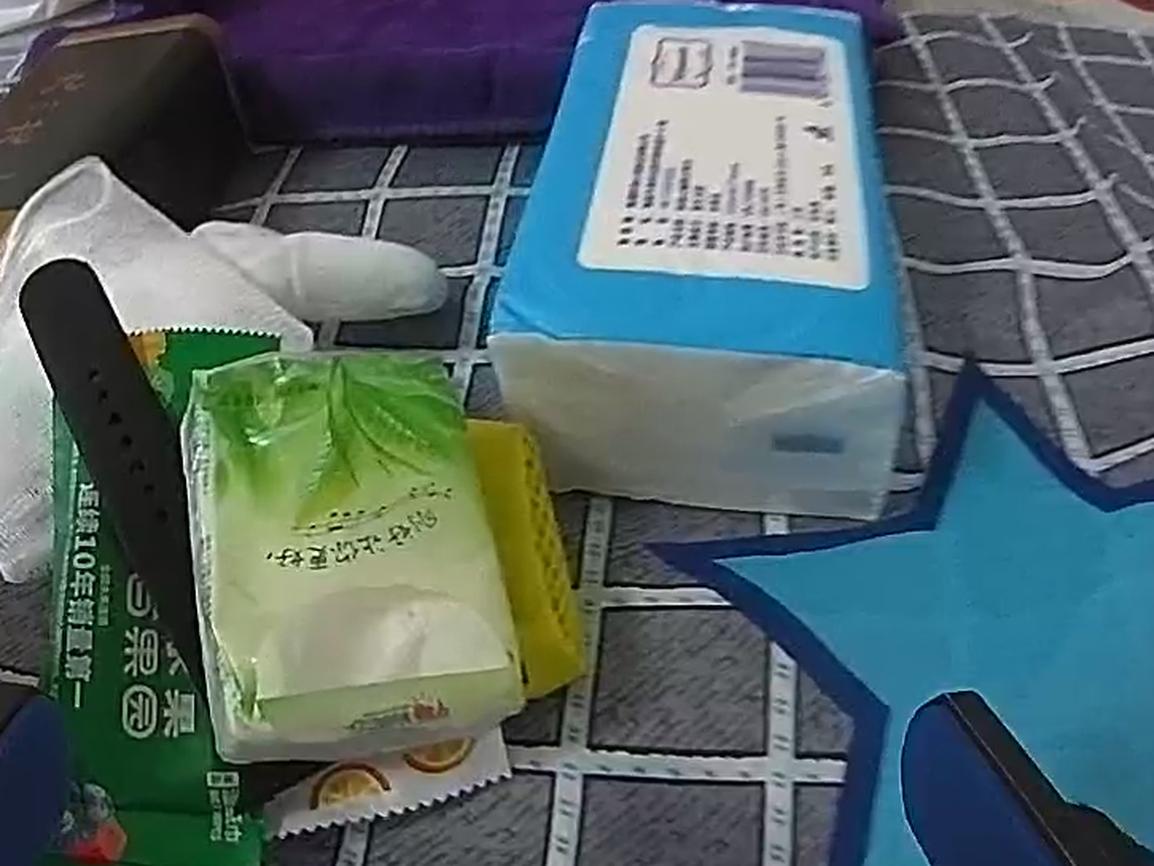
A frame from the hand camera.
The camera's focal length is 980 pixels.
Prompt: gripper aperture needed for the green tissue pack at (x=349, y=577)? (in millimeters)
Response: About 55 mm across.

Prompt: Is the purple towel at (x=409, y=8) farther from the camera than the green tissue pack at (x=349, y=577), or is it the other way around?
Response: That's the purple towel.

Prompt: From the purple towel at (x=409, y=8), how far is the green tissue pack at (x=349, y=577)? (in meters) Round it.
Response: Best guess: 0.35 m.

